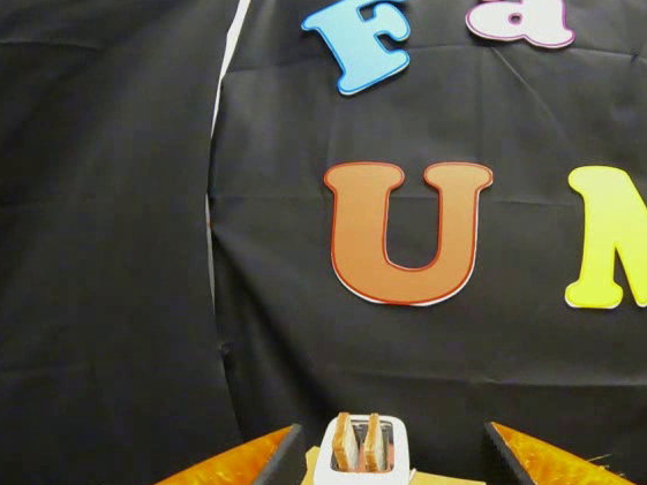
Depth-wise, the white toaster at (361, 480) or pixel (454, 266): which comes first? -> white toaster at (361, 480)
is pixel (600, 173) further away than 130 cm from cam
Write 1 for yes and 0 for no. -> 0
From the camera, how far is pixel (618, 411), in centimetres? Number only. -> 47.3
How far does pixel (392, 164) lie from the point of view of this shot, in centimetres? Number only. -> 68.7
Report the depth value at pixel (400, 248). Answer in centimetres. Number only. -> 67.0
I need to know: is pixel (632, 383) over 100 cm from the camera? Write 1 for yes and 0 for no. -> 0
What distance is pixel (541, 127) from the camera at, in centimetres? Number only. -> 58.3
